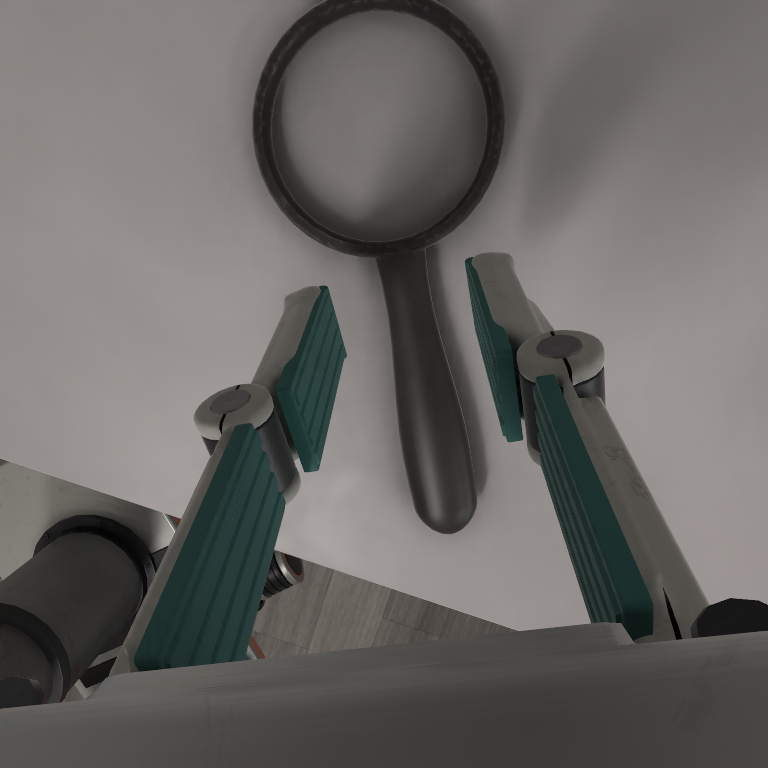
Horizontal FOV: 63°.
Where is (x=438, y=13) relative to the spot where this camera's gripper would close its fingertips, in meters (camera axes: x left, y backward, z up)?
(-0.012, -0.024, 0.103)

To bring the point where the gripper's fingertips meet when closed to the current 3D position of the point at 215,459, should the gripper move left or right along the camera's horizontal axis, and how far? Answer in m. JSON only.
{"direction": "left", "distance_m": 0.037}

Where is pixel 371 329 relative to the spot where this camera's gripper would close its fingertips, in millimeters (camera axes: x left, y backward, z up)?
(10, -62, 7)

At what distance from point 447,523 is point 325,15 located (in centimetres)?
17.7

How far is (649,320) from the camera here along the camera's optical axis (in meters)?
0.224

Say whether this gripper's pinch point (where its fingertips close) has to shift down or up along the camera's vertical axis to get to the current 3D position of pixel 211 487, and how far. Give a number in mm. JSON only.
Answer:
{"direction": "down", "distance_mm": 31}

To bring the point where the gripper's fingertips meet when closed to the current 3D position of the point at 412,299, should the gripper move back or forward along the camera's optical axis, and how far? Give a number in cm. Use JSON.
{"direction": "forward", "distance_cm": 4.4}

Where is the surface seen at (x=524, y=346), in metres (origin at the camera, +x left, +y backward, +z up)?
(-0.029, -0.127, 0.008)

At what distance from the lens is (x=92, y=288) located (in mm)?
241

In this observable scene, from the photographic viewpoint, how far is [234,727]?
0.167 ft

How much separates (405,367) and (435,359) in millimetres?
11

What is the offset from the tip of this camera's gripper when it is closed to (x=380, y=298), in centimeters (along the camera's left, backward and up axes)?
(0.6, -5.9, 1.9)

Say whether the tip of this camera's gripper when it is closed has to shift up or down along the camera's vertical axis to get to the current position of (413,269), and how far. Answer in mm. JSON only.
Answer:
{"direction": "up", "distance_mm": 26}

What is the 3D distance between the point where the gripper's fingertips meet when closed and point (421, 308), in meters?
0.047

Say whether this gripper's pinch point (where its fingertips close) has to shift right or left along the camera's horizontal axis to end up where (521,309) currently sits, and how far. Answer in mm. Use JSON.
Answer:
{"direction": "right", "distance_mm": 27}

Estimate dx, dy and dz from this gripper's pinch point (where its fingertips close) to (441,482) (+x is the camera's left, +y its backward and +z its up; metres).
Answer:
(-0.016, -0.055, -0.049)

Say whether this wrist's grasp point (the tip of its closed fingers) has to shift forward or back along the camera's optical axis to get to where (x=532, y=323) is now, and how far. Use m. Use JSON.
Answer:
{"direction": "back", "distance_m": 0.034}

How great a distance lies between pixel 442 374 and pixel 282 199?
3.22 inches

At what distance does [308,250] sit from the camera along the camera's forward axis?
230 mm

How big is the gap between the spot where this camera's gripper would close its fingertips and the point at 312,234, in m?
0.064
